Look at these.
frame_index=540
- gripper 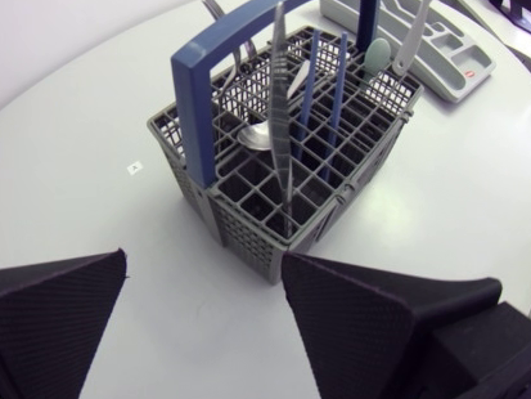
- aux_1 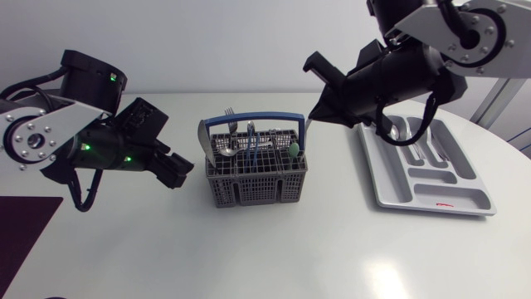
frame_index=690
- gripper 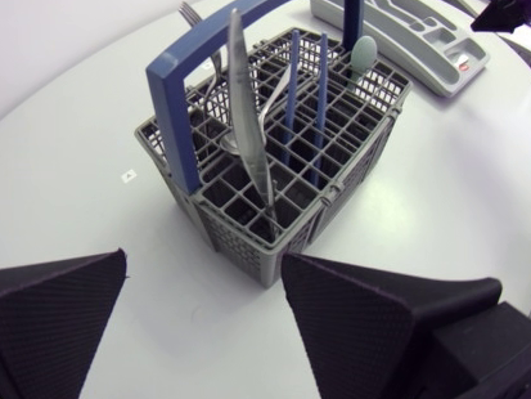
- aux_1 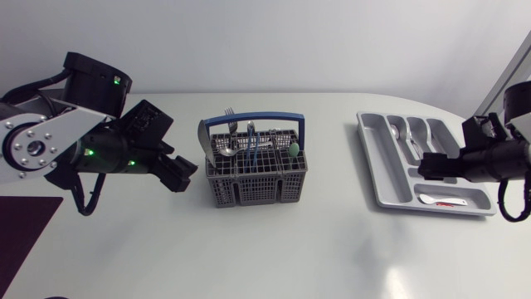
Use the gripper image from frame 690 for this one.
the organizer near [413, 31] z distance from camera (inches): 16.8
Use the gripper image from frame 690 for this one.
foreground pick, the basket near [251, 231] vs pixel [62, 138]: basket near [251, 231]
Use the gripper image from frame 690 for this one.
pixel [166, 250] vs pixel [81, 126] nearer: pixel [166, 250]
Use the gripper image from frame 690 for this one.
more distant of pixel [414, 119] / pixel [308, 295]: pixel [414, 119]
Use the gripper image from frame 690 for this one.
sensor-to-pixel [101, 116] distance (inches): 15.4
